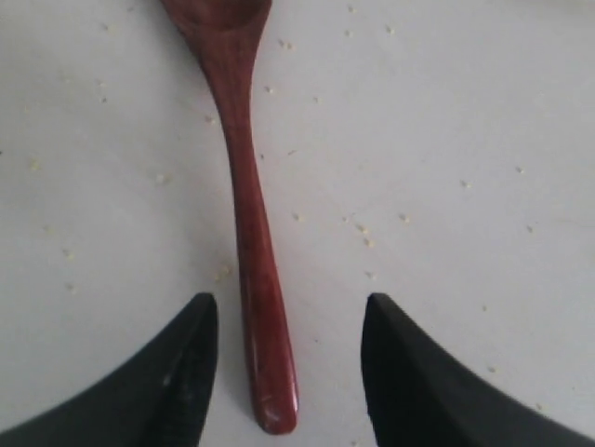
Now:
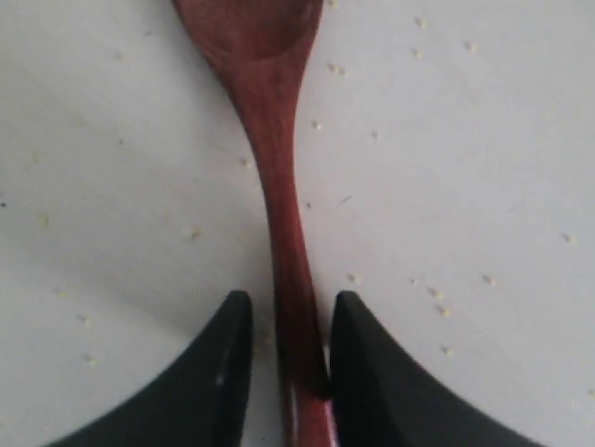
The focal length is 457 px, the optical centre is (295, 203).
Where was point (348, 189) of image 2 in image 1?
[294, 143]
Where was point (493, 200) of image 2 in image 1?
[408, 155]
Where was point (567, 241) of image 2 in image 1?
[465, 188]
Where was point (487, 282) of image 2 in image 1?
[403, 220]
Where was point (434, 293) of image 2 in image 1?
[361, 229]
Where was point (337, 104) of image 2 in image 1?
[285, 74]
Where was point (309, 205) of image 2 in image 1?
[262, 156]
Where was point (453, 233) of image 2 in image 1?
[377, 181]
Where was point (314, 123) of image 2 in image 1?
[267, 88]
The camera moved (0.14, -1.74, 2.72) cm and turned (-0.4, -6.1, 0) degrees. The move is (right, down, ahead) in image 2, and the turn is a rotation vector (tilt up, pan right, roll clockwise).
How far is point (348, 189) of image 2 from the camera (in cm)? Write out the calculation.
Match in image 1: (294, 143)
Lens distortion: small
Without the rotation = (294, 143) rotated by (0.4, 6.1, 0) degrees = (343, 139)
Shift in y = 139 - 189 = -50 px
Pixels from centre = 139 - 203 = -64 px
Depth = (focal length * move down - pixels from centre * move ahead) / shift = (457 * (-1.74) - (-64) * 2.72) / (-50) = (-795.18 - (-174.08)) / (-50) = -621.1 / (-50) = 12.4 cm
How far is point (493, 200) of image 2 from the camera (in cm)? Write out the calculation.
Match in image 1: (408, 155)
Lens distortion: small
Without the rotation = (408, 155) rotated by (0.4, 6.1, 0) degrees = (461, 150)
Shift in y = 150 - 200 = -50 px
Pixels from centre = 150 - 203 = -53 px
Depth = (focal length * move down - pixels from centre * move ahead) / shift = (457 * (-1.74) - (-53) * 2.72) / (-50) = (-795.18 - (-144.16)) / (-50) = -651.02 / (-50) = 13.0 cm
